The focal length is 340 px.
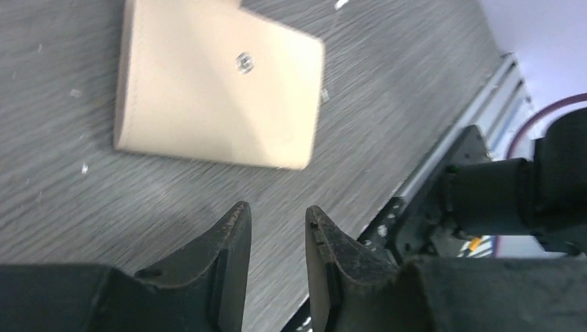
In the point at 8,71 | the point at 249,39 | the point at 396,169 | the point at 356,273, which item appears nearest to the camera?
the point at 356,273

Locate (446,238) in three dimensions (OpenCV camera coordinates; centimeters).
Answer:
(13.2, 6.2, 29.5)

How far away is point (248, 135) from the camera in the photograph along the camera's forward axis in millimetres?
172

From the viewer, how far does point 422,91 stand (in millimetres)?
328

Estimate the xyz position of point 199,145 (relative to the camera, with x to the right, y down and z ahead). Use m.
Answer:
(-0.044, -0.010, 0.158)

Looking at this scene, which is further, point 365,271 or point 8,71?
point 8,71

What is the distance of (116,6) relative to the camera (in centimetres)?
16.1

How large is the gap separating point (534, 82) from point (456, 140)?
0.257m

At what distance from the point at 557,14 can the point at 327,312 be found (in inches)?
21.26

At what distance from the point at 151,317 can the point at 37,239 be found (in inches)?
4.62

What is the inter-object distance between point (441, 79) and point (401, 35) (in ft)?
0.233

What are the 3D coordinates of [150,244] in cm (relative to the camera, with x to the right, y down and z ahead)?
(-6.6, 3.6, 15.4)

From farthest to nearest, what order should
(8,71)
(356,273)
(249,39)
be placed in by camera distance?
(249,39) → (8,71) → (356,273)

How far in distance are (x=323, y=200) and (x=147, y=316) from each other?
7.40 inches

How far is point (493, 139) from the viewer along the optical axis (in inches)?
16.19

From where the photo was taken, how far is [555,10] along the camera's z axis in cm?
43.7

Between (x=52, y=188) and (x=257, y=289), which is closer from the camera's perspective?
(x=52, y=188)

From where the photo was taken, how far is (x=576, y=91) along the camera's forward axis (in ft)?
1.567

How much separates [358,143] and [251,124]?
0.362 feet

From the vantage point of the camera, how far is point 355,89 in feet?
0.869

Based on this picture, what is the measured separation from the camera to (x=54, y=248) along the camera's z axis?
0.428 feet

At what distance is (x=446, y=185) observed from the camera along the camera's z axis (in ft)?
0.985
